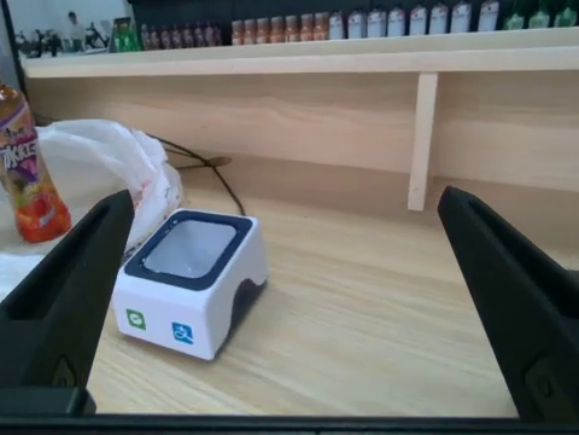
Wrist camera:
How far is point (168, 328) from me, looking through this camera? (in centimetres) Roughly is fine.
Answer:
roughly 31 centimetres
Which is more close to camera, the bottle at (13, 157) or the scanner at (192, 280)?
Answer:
the scanner
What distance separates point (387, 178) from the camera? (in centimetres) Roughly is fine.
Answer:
roughly 57 centimetres
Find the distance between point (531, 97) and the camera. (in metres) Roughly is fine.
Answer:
roughly 0.45 metres
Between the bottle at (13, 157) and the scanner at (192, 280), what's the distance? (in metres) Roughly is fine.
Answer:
roughly 0.31 metres
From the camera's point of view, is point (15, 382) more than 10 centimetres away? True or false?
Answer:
false
